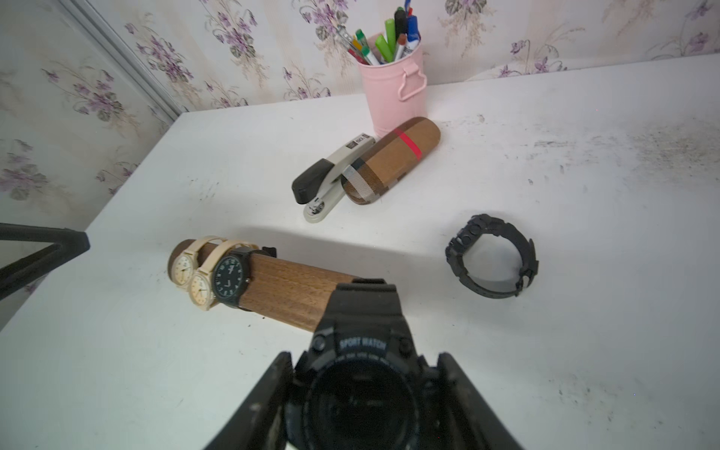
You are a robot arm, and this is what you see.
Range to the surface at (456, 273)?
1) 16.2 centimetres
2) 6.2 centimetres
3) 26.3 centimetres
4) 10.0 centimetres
3

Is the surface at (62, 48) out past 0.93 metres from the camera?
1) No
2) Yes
1

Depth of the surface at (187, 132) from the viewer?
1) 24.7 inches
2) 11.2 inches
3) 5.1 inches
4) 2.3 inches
1

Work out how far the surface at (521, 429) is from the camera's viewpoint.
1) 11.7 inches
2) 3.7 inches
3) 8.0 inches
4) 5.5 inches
3

